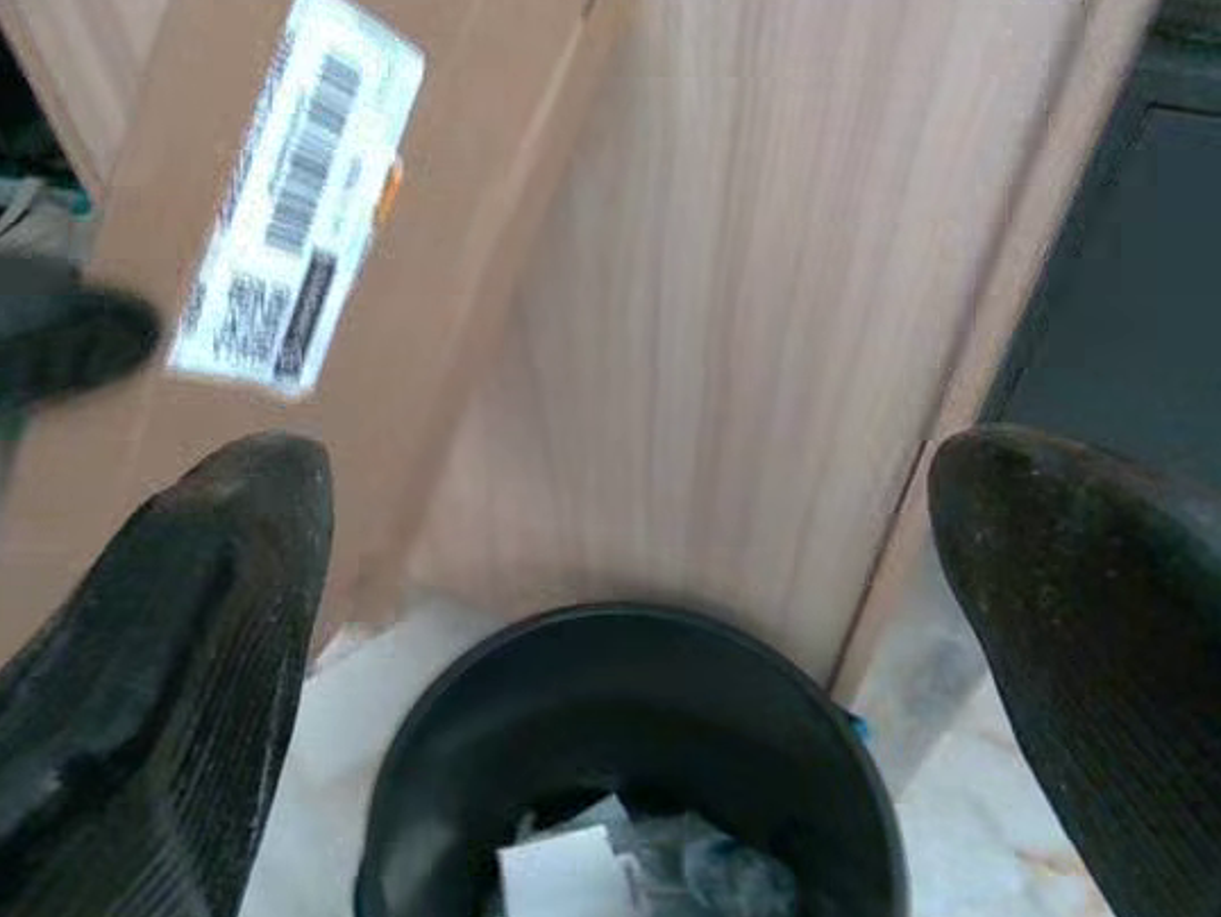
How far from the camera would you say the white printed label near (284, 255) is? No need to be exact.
The white printed label near (284, 255) appears at a camera distance of 25cm.
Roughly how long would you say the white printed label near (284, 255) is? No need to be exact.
A ruler laid along the white printed label near (284, 255) would read about 10cm.
